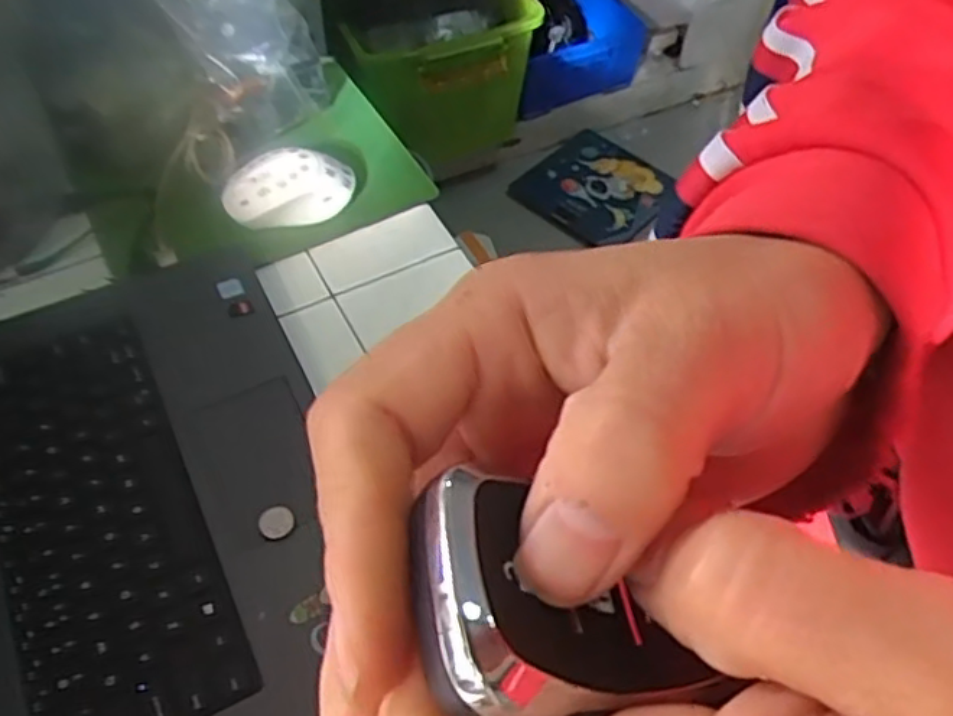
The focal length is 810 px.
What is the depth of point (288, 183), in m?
0.61
